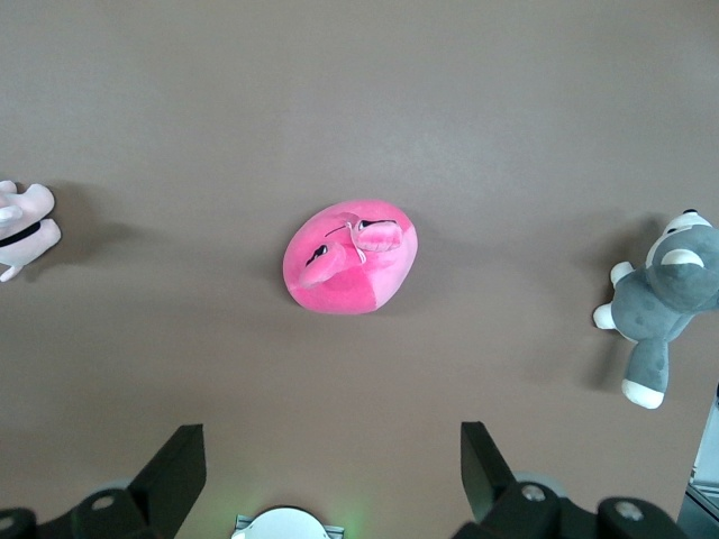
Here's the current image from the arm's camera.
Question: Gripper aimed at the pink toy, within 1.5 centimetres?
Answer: No

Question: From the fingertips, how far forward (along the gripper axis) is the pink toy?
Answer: 35.9 centimetres

